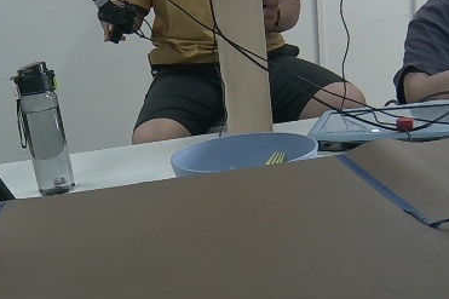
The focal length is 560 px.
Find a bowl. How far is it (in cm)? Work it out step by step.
Pixel: (243, 150)
Edge pixels: (171, 161), (313, 140)
Size in the image = √((313 - 171)² + (161 - 140)²) = 144 px
Actual size ≈ 19.6 cm
Depth = focal length × actual size / size in the image = 560 × 19.6 / 144 = 76.2 cm
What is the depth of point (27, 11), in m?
2.33
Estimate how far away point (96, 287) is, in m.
0.43
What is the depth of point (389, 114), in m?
1.10
